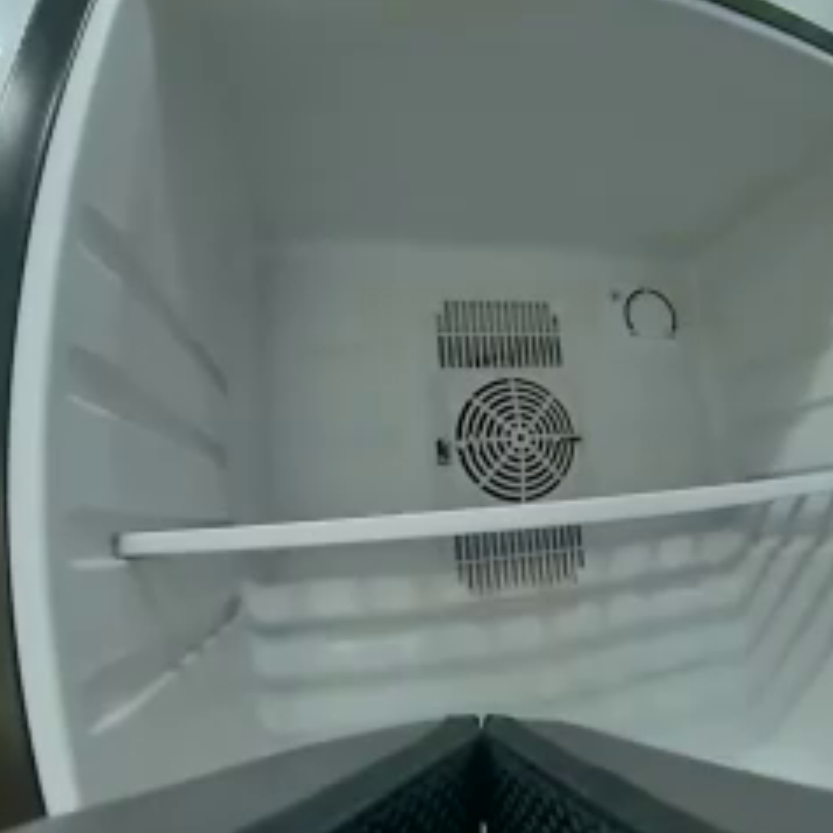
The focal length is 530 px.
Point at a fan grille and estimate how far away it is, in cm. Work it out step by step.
Position in the image: (516, 432)
Endpoints: (471, 396), (558, 482)
Size in pixels = √((558 - 471)² + (482 - 396)²) = 122 px
Real size ≈ 8.0 cm
Distance from the camera = focal length × real size / size in pixels = 530 × 8.0 / 122 = 34.8 cm
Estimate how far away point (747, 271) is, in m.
0.346
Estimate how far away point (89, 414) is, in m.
0.121
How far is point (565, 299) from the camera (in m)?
0.369
